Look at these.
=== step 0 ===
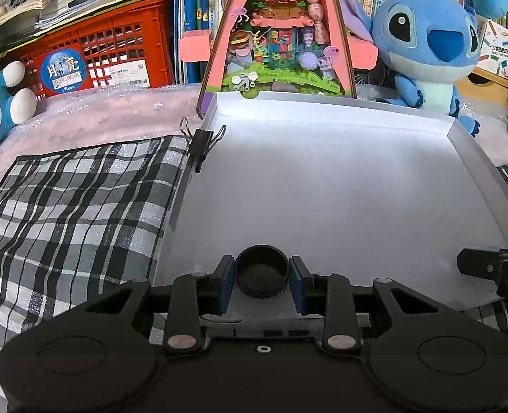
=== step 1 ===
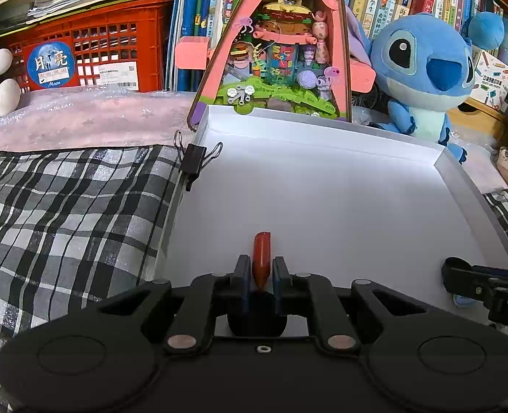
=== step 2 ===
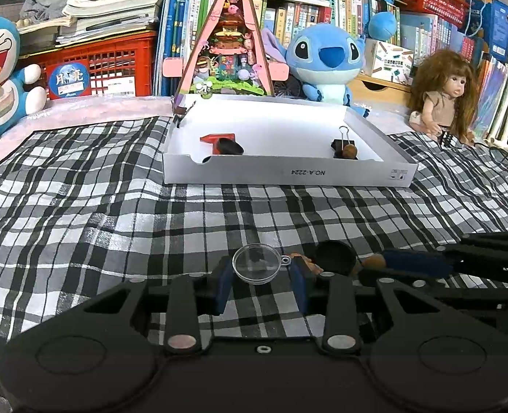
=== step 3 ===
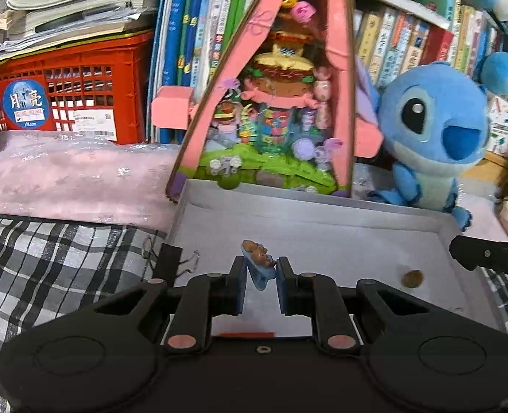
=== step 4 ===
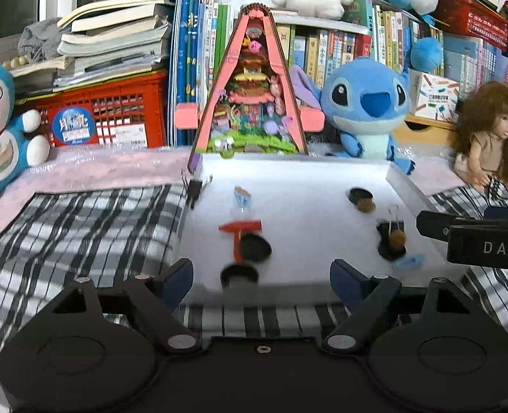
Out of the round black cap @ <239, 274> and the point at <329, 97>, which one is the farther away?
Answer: the point at <329, 97>
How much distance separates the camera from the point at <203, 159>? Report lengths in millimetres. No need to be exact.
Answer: 384 mm
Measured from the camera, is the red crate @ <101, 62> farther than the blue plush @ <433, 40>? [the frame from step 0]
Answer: yes
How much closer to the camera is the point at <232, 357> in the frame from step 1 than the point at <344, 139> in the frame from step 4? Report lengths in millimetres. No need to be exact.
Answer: 362 mm
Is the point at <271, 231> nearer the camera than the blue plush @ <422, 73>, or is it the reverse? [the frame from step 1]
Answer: the point at <271, 231>
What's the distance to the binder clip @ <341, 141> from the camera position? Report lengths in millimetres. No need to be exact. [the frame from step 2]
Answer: 363 mm
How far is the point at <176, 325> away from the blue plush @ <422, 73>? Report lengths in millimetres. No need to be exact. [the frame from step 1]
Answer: 318 mm
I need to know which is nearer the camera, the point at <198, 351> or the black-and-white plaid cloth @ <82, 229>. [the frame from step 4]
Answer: the point at <198, 351>
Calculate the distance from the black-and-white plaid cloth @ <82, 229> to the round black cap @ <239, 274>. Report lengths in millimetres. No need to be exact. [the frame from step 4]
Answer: 199 mm
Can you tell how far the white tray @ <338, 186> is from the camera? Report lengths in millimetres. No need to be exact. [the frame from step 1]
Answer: 242 mm
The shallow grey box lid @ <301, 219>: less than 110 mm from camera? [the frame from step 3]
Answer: no
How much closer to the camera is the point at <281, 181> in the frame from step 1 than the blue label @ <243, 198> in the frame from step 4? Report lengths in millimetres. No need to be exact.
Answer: 97 mm
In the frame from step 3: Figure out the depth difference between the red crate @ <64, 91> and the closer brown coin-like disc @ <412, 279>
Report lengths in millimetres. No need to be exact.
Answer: 39 mm
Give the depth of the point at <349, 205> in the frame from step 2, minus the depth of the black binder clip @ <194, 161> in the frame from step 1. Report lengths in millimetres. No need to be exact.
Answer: 70 mm
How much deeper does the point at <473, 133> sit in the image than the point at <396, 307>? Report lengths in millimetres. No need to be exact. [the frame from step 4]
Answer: 338 mm
